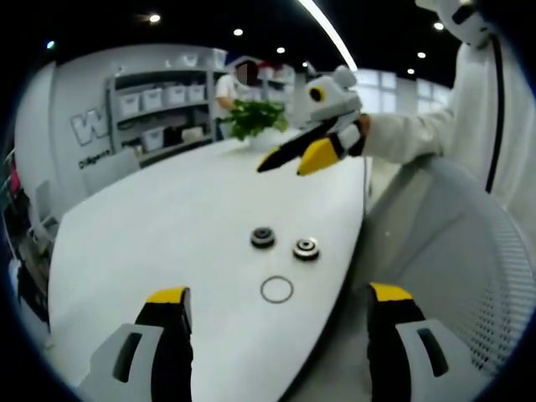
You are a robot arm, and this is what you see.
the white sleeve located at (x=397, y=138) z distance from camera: 22.5 cm
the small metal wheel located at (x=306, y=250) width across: 4.1 cm
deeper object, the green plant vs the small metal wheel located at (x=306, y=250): the green plant
